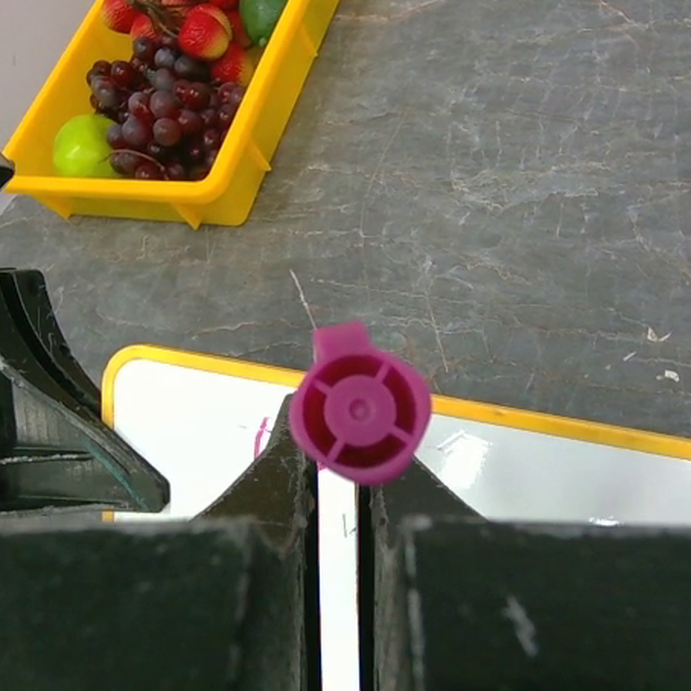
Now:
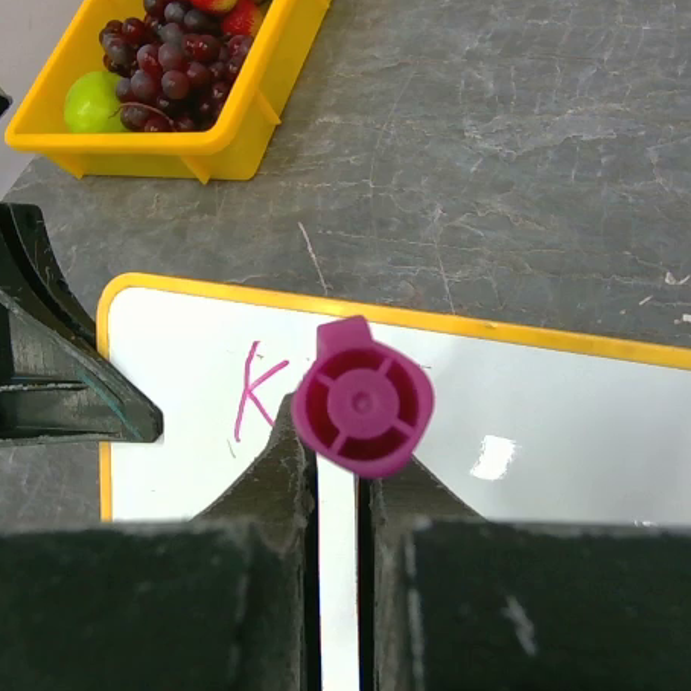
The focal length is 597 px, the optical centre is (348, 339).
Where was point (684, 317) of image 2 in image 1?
[666, 373]
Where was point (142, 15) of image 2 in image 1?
[130, 57]
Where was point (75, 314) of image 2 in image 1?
[78, 381]
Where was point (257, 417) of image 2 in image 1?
hidden
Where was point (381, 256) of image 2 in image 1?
[373, 306]
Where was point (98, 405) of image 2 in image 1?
[103, 475]
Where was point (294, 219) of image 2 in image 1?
[286, 267]
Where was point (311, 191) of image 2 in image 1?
[302, 238]
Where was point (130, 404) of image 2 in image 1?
[136, 474]
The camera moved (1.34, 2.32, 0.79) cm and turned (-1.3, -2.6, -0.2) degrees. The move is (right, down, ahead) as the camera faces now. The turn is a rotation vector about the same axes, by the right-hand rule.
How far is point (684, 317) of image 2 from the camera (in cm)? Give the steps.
Same point in image 1: (666, 373)
Lens distortion: small
Without the rotation = (666, 373) rotated by (1.3, 2.6, 0.2) degrees = (701, 361)
Shift in y = 361 - 317 = 44 px
Pixels from centre = 361 - 339 = 22 px
Depth = (focal length * move down - pixels from centre * move ahead) / shift = (597 * 2.32 - 22 * 0.79) / 44 = (1385.04 - 17.38) / 44 = 1367.66 / 44 = 31.1 cm
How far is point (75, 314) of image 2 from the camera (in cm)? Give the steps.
Same point in image 1: (78, 381)
Lens distortion: small
Without the rotation = (78, 381) rotated by (1.3, 2.6, 0.2) degrees = (110, 366)
Shift in y = 366 - 314 = 52 px
Pixels from centre = 366 - 339 = 27 px
Depth = (focal length * move down - pixels from centre * move ahead) / shift = (597 * 2.32 - 27 * 0.79) / 52 = (1385.04 - 21.33) / 52 = 1363.71 / 52 = 26.2 cm
